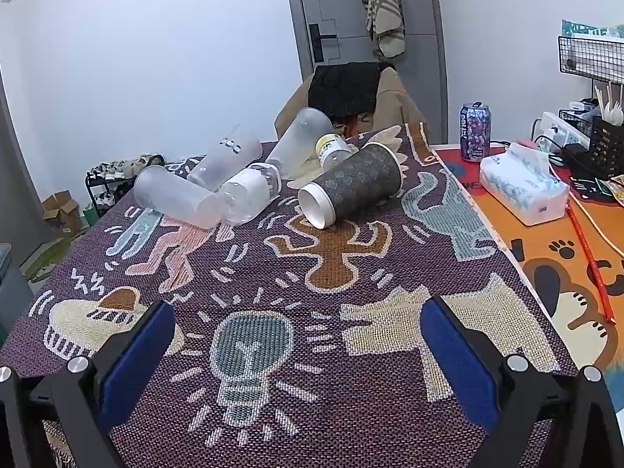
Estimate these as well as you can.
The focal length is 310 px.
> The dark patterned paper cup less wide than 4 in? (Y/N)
Y.
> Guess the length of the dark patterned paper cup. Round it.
6 in.
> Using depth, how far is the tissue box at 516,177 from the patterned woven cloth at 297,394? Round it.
16 in.
